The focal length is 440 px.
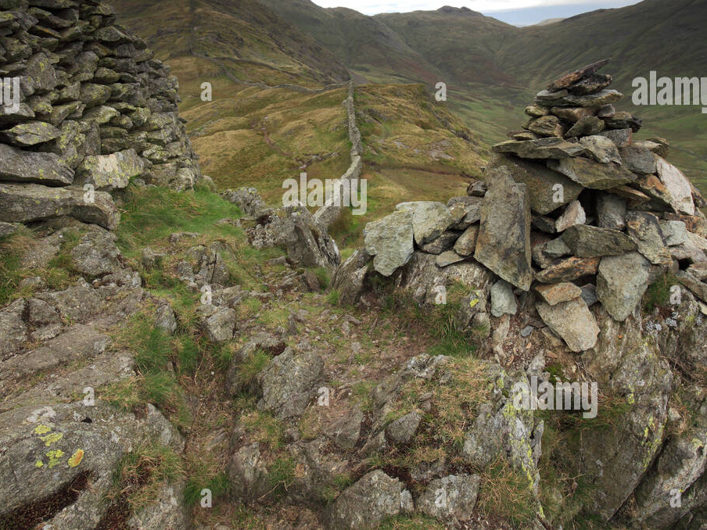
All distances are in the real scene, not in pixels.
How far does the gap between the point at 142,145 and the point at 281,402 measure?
15358mm

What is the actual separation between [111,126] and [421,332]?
621 inches

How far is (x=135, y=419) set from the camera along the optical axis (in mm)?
9095

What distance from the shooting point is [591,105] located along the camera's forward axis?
13.7 metres

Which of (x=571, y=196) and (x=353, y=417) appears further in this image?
(x=571, y=196)

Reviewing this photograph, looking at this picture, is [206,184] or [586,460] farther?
[206,184]

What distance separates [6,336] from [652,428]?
15.5 metres

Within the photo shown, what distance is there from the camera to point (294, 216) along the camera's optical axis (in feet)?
67.3

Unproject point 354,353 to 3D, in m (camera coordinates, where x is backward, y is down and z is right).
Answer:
(-13.00, 2.53, 0.00)

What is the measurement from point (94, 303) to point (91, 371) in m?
2.82

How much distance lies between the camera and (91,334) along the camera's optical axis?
421 inches

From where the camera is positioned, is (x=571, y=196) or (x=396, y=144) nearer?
(x=571, y=196)

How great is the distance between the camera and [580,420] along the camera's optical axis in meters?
11.8

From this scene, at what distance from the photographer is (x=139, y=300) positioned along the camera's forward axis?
12434mm

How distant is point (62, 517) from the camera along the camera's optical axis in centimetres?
721

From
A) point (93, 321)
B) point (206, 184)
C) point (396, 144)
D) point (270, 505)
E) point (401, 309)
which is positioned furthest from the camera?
point (396, 144)

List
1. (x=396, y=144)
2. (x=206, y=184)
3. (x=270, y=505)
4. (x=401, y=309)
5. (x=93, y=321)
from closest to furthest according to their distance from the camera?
(x=270, y=505) < (x=93, y=321) < (x=401, y=309) < (x=206, y=184) < (x=396, y=144)

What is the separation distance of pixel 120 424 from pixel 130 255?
7464 millimetres

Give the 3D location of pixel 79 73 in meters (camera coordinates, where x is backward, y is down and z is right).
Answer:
(-16.32, -7.70, -11.00)

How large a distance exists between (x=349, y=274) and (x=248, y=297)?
358 centimetres

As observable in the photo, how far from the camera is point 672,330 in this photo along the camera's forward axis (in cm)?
1238

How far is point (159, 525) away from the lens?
26.7 ft

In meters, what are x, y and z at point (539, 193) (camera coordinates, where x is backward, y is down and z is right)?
(-13.44, -2.19, 5.55)
